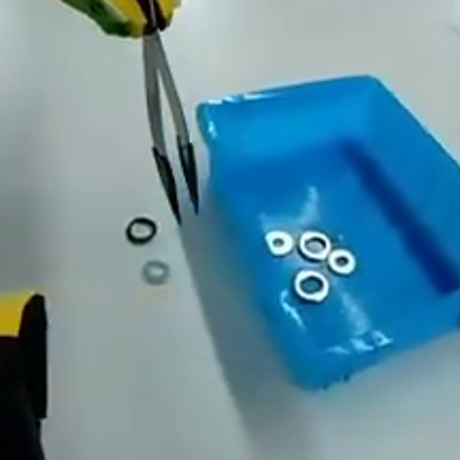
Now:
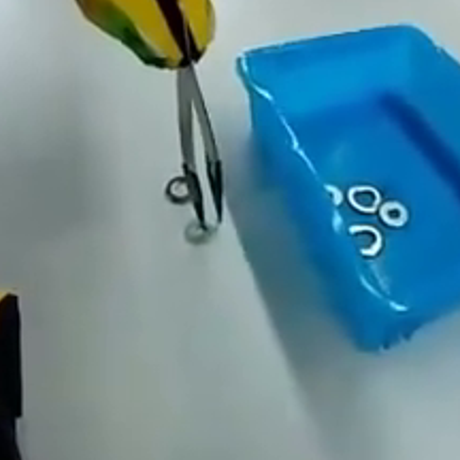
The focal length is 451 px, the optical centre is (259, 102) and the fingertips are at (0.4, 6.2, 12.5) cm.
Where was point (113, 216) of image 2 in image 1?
[78, 253]
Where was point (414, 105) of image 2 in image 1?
[372, 153]
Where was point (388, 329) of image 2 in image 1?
[327, 375]
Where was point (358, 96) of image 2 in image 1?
[317, 144]
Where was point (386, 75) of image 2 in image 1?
[346, 124]
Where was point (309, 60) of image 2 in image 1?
[269, 111]
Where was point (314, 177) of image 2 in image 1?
[263, 226]
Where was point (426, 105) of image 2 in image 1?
[384, 153]
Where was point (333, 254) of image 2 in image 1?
[275, 305]
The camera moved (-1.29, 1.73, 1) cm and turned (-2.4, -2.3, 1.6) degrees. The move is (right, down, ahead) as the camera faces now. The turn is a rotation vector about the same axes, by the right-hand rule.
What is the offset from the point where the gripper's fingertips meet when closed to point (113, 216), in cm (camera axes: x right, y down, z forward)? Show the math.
Same point in image 1: (78, 253)
Lens distortion: too large to triangulate
Estimated depth ~ 22.6 cm
Right of the camera ~ -7.8 cm
Down from the camera ~ 6.0 cm
Offset = (right, down, depth) - fingertips = (-7.8, 6.0, 22.6) - (0.4, 6.2, 12.5) = (-8.2, -0.2, 10.1) cm
Between the fingers? no
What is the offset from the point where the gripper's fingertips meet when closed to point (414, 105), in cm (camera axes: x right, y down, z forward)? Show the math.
Same point in image 1: (372, 153)
Lens distortion: small
Without the rotation = (372, 153) rotated by (2.4, 2.3, -1.6) degrees = (392, 131)
Disparity in y = 131 - 105 = 26 px
Pixels from centre = 131 - 102 = 29 px
Depth = (focal length * move down - pixels from centre * move ahead) / disparity = (451 * 1.73 - 29 * 1) / 26 = (780.23 - 29) / 26 = 751.23 / 26 = 28.9 cm
Right of the camera ~ 10.3 cm
Down from the camera ~ 0.2 cm
Offset = (right, down, depth) - fingertips = (10.3, 0.2, 28.9) - (0.4, 6.2, 12.5) = (9.9, -6.0, 16.4) cm
Between the fingers? no
